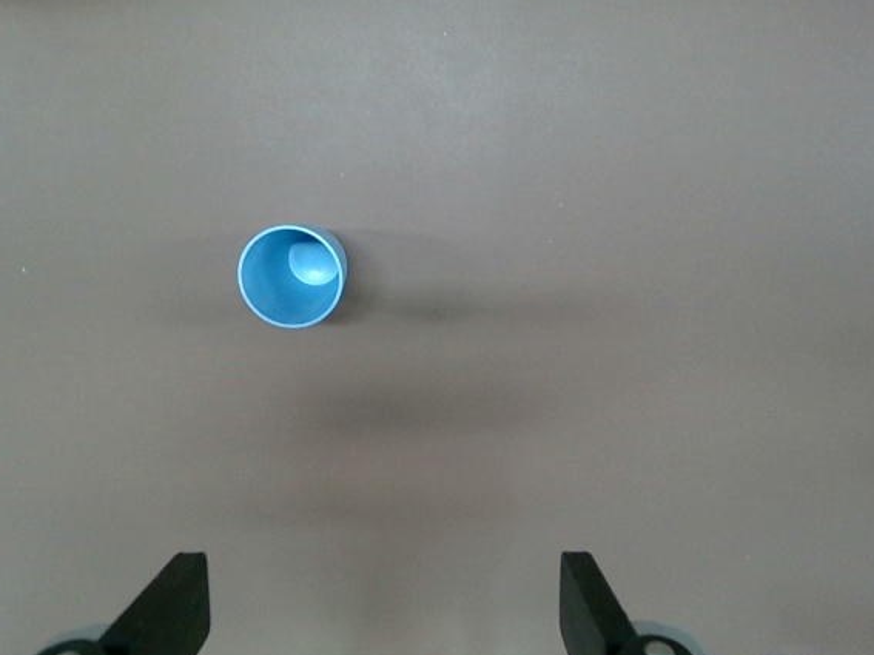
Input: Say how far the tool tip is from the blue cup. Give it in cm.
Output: 41.3
